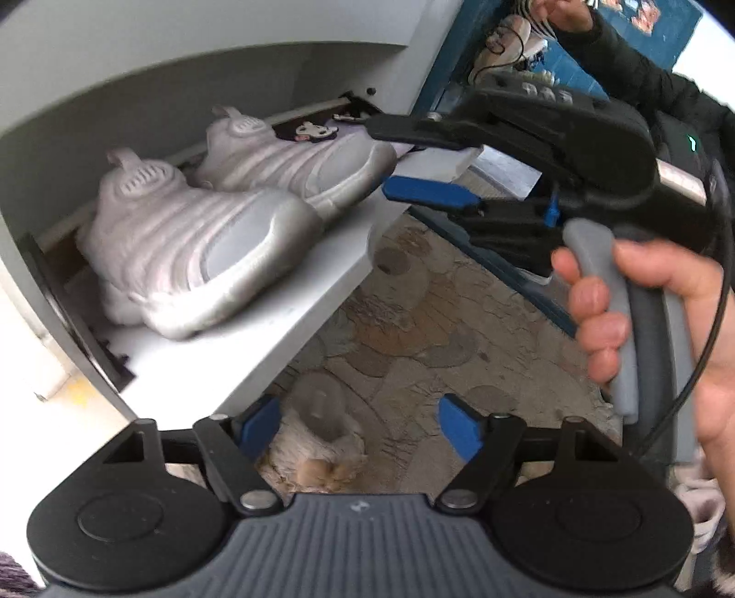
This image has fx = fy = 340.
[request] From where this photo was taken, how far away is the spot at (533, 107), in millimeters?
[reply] roughly 130 millimeters
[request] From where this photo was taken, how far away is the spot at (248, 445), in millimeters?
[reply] roughly 104 millimeters
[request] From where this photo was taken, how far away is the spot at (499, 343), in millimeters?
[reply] roughly 666 millimeters
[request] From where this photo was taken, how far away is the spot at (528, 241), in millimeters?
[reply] roughly 212 millimeters
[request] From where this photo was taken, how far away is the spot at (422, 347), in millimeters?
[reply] roughly 600 millimeters
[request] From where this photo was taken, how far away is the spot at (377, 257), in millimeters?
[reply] roughly 688 millimeters
